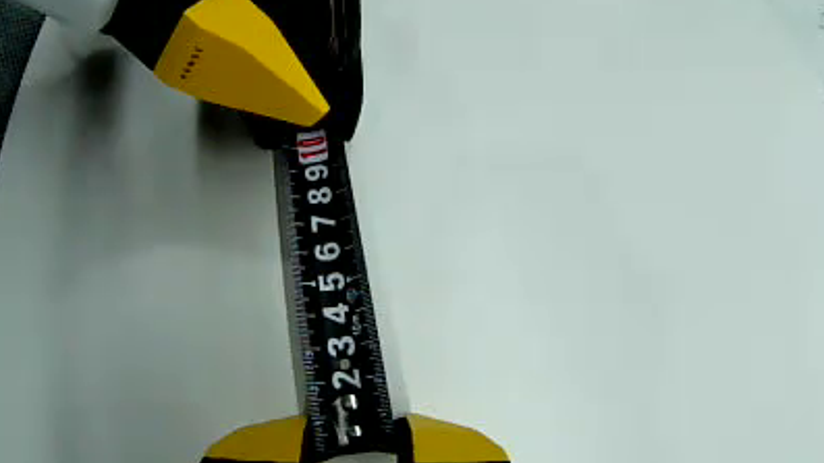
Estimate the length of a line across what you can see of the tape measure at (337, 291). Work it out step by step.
Actual size ≈ 2.3 cm
Edge pixels: (288, 300), (368, 286)
Apparent size = √((368 - 288)² + (300 - 286)²) = 81 px
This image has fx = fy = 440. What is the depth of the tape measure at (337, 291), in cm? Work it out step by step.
Depth = focal length · actual size / apparent size = 440 · 2.3 / 81 = 12.5 cm
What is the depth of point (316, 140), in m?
0.159
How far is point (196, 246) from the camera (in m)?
0.156
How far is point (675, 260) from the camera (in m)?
0.142
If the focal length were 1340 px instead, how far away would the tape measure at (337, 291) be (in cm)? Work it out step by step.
Depth = focal length · actual size / apparent size = 1340 · 2.3 / 81 = 38.0 cm
